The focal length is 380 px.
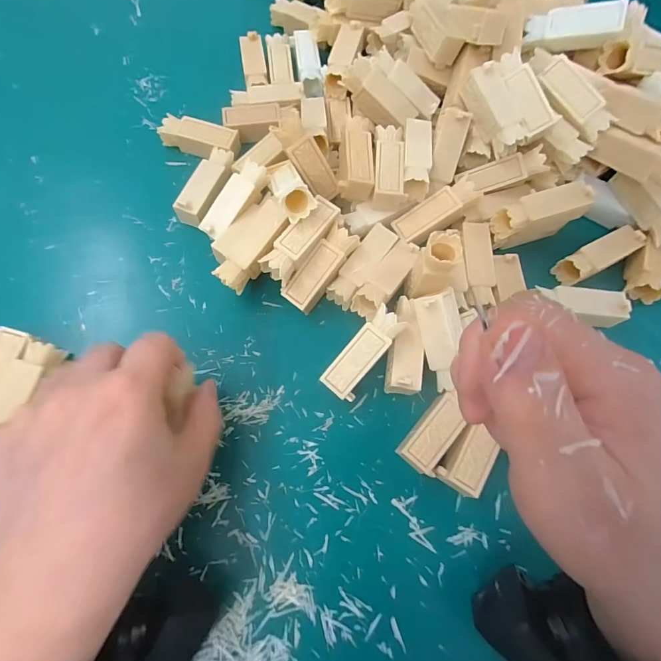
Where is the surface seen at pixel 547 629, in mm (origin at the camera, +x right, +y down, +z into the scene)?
(99, 137, 179)

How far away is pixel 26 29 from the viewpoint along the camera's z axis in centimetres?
33.7

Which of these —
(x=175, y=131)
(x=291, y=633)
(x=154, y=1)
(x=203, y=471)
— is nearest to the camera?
(x=203, y=471)

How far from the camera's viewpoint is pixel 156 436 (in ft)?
0.532

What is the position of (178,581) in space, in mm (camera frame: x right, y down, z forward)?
(-85, 139, 208)

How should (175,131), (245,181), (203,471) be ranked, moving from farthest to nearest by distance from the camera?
(175,131), (245,181), (203,471)

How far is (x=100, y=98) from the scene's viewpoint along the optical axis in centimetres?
31.6

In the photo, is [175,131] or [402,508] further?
[175,131]

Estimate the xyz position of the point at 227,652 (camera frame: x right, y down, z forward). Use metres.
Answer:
(-0.055, 0.170, 0.199)

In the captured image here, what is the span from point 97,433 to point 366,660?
18.4cm

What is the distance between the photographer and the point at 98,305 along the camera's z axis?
258 millimetres

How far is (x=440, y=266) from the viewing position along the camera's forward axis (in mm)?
223

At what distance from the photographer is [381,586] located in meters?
0.216

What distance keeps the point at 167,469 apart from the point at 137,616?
0.218 feet

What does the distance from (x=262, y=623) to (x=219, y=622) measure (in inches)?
0.91

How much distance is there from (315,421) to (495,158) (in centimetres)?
22.9

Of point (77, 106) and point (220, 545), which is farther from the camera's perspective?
point (77, 106)

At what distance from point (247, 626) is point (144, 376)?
0.493 ft

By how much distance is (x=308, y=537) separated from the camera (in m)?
0.221

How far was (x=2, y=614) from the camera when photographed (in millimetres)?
125

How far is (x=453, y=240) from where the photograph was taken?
226 mm

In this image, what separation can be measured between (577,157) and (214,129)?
0.883 ft

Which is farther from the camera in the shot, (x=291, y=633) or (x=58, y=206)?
(x=58, y=206)
